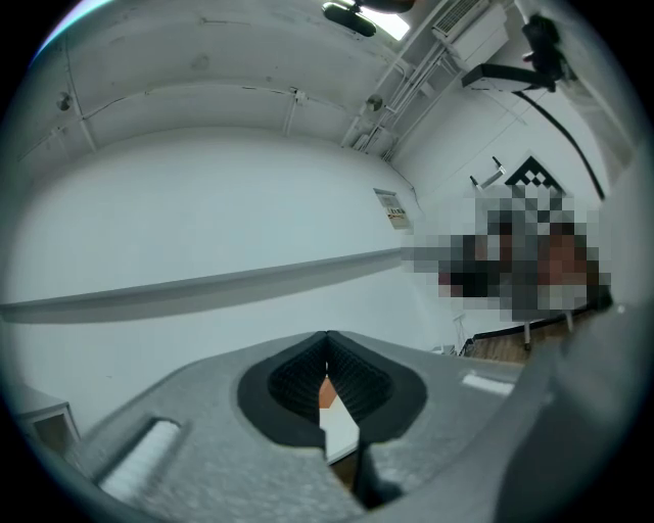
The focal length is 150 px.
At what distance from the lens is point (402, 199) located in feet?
6.276

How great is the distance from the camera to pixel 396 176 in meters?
2.234

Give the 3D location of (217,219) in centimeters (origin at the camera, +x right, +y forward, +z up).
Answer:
(-68.1, 80.9, 25.1)

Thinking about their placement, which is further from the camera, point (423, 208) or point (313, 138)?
point (423, 208)

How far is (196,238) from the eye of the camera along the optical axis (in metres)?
0.715

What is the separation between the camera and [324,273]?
1.135 m

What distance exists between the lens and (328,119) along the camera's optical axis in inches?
60.26

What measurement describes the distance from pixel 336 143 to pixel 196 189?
1861 mm

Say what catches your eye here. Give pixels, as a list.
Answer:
- orange box [325, 391]

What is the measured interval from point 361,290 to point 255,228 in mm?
896

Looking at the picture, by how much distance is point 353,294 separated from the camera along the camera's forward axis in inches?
45.71

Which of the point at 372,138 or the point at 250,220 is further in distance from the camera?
the point at 372,138

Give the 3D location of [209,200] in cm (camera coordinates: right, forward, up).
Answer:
(-77.7, 83.0, 39.0)

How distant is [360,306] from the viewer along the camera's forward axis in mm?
1144

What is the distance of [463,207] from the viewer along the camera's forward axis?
5.195 feet

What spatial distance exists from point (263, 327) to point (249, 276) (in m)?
0.311

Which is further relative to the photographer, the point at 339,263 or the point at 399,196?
the point at 399,196

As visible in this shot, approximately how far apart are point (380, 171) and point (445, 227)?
4.026ft
